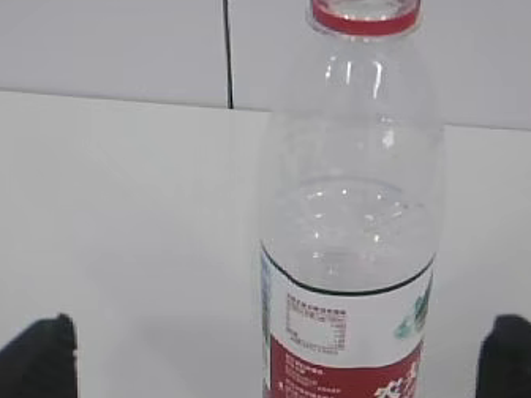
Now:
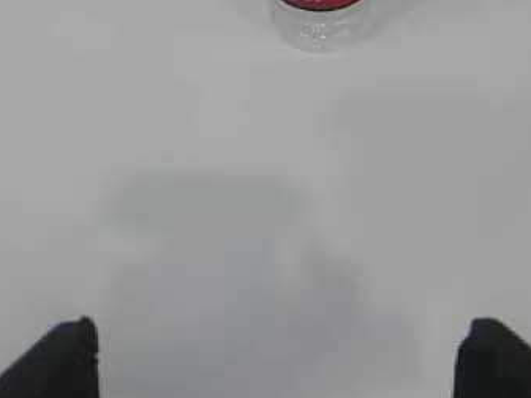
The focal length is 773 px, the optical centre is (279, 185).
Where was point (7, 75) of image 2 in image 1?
out of view
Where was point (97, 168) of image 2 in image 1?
out of view
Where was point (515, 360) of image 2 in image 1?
on the gripper
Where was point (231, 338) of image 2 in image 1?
out of view
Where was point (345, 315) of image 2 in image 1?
out of view
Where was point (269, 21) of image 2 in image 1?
out of view
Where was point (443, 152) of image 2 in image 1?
out of view
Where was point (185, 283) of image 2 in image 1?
out of view
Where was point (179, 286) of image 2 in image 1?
out of view
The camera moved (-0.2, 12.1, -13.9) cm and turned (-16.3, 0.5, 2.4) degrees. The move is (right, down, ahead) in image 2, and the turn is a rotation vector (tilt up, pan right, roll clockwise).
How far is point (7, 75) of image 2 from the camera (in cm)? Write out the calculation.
Same point in image 1: out of view, so can't triangulate
Depth ≈ 49.0 cm
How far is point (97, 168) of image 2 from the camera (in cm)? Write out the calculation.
Same point in image 1: out of view, so can't triangulate
Depth ≈ 44.1 cm
